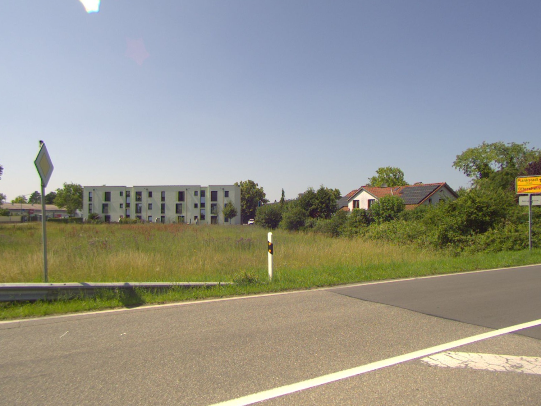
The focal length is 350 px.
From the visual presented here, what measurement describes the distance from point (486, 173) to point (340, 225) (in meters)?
14.4

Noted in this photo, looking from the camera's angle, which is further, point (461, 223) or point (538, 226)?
point (461, 223)

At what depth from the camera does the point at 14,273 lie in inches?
408

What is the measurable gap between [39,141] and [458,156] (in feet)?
121

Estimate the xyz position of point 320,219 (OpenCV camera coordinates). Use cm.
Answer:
(654, 218, 4776)

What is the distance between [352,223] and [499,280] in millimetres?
32462

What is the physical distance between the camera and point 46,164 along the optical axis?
661 centimetres

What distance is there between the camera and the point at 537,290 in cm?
732

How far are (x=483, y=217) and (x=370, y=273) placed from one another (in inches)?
613

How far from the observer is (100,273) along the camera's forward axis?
1111cm

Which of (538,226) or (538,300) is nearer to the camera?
(538,300)

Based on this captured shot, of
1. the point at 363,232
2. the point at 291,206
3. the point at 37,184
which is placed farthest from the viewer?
the point at 291,206

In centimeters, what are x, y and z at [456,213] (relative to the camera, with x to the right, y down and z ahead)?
(1114, 62, 2221)

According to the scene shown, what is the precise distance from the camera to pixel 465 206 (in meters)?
21.9

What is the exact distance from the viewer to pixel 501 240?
18903 millimetres

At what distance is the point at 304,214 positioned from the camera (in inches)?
1948

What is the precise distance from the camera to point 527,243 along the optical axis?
18.6m

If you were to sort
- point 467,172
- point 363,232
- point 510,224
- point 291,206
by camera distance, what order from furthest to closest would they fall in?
point 291,206 → point 467,172 → point 363,232 → point 510,224

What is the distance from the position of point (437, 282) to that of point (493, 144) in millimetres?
33265

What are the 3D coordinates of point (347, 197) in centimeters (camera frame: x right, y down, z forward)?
(1216, -78, 5790)

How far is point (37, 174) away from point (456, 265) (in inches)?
440

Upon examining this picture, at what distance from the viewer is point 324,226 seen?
4374cm

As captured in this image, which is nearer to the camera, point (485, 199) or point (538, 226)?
point (538, 226)
